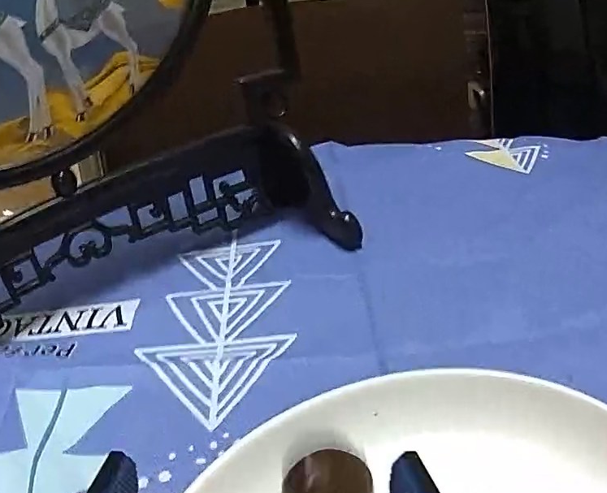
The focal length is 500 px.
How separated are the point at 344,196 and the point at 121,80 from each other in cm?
23.1

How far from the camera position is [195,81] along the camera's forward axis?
1.049 m

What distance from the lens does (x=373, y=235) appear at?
1.343 feet

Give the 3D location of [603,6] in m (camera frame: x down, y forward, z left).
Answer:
(-0.543, 0.843, -0.640)

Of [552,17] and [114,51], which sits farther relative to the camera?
[552,17]

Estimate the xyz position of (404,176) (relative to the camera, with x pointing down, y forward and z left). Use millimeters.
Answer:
(-72, 492, -101)

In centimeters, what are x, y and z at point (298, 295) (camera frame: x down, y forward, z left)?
(3.4, 35.0, 0.3)

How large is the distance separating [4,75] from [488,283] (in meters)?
0.358

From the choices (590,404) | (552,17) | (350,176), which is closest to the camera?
(590,404)

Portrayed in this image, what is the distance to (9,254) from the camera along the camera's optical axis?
1.036 feet

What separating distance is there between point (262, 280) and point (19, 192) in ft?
3.145

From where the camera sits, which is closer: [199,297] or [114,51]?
[114,51]

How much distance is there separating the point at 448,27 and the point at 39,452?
41.92 inches

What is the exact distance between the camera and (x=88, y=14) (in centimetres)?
28.9

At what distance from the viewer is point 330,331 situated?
0.314 meters

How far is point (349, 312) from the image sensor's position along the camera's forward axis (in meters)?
0.330

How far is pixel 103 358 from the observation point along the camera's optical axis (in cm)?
31.1

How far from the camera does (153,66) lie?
32.8cm

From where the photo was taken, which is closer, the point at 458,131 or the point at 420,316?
the point at 420,316

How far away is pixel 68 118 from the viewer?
0.309 meters

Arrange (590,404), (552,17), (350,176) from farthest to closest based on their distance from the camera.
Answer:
(552,17) > (350,176) > (590,404)

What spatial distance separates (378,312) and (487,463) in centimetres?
13.8

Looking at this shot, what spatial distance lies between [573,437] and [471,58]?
0.996 meters
